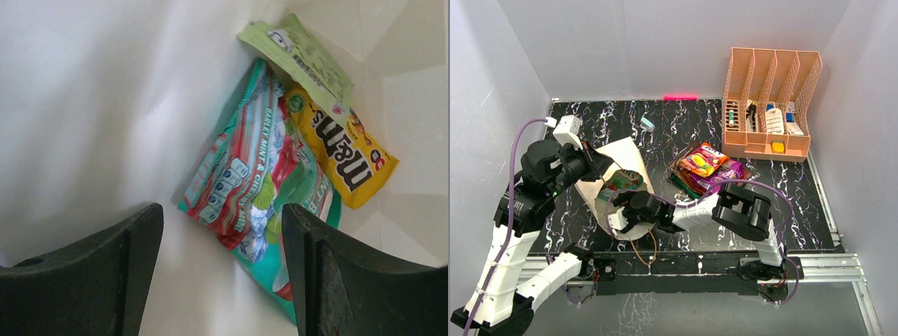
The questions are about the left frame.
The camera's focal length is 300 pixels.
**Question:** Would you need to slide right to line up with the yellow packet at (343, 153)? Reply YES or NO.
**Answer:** YES

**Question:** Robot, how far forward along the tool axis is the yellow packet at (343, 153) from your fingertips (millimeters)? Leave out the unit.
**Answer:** 80

